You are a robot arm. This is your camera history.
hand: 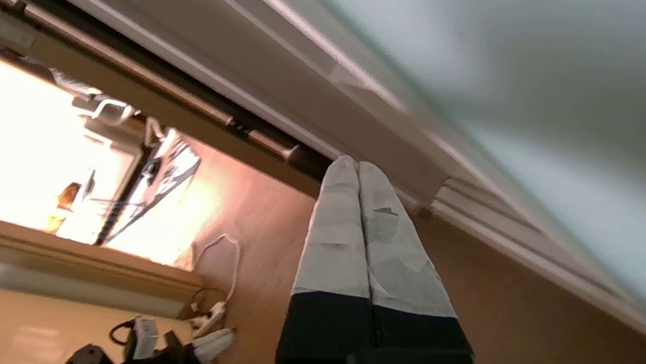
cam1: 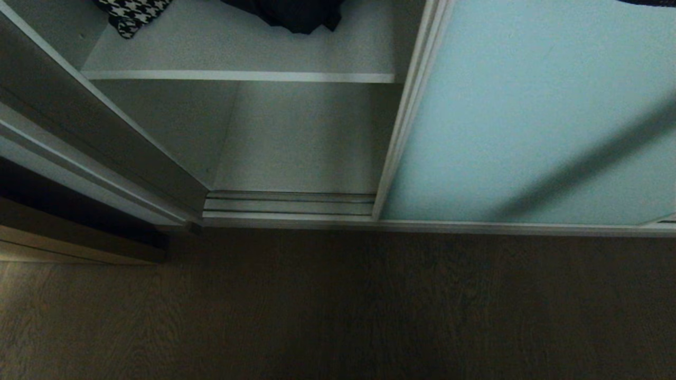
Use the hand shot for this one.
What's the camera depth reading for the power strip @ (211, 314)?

The power strip @ (211, 314) sits about 1.69m away.

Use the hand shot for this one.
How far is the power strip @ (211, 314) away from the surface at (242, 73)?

About 1.35m apart.

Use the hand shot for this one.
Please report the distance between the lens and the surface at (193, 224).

Roughly 2.39m.

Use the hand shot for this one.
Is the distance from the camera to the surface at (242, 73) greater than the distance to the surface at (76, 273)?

no

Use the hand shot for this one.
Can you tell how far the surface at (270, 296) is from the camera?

1.46m, roughly.

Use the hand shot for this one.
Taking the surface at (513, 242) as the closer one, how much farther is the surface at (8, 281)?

Roughly 0.73m farther from the camera.

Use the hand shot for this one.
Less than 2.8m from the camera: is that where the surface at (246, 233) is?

yes

